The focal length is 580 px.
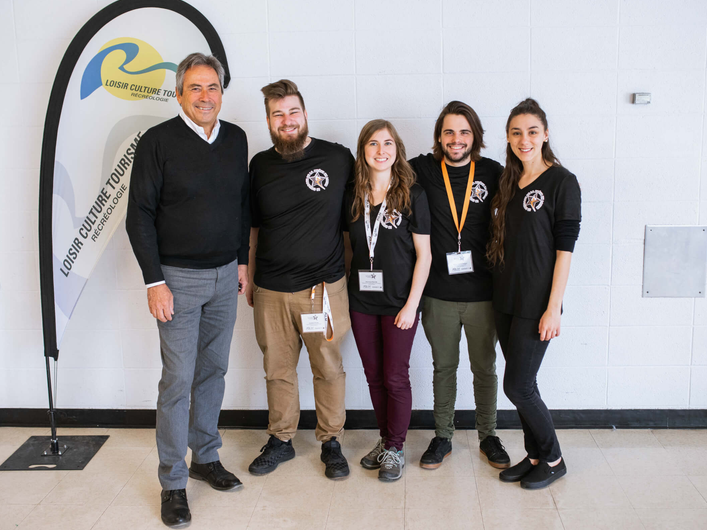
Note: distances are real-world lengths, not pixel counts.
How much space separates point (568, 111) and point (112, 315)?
274 cm

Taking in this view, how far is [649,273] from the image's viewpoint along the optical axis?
10.2ft

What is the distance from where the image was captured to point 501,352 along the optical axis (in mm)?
3306

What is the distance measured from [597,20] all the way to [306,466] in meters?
2.70

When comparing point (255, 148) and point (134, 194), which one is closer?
point (134, 194)

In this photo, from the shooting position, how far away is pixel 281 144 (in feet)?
8.76

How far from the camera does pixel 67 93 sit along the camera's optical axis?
9.81 ft

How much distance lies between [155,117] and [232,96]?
42 centimetres

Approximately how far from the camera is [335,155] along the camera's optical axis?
108 inches

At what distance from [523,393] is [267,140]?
1.84 metres

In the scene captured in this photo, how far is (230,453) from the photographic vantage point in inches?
122

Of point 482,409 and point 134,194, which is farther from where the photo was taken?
point 482,409

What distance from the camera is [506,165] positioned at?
2612mm

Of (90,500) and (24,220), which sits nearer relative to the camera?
(90,500)

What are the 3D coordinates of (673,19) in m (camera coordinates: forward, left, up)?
(2.92, -1.63, 1.25)

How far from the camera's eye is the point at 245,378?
3369mm

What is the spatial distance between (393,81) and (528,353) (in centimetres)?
155

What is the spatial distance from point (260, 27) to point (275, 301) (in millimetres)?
1450

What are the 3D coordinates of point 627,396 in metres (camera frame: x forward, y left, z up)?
(3.24, -1.54, -0.74)

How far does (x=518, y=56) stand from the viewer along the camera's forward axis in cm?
299

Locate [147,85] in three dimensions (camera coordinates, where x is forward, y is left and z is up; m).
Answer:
(3.06, 1.08, 0.94)
